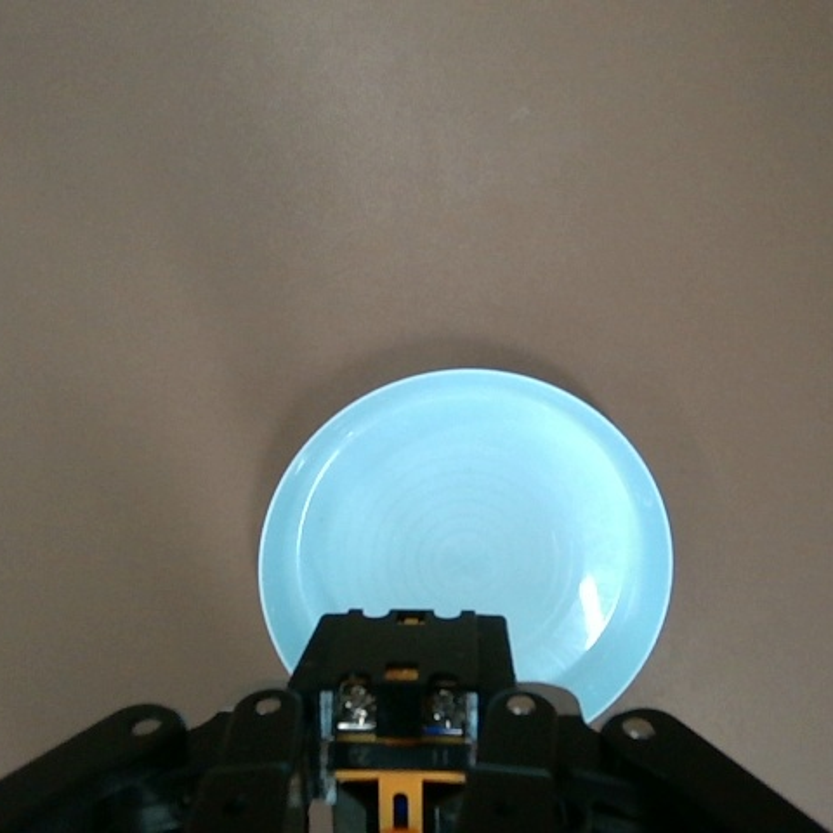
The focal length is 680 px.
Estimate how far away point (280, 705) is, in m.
0.117
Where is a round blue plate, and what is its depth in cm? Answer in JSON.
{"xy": [460, 490], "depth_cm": 30.8}
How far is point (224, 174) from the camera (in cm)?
29.1
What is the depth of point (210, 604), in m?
0.318
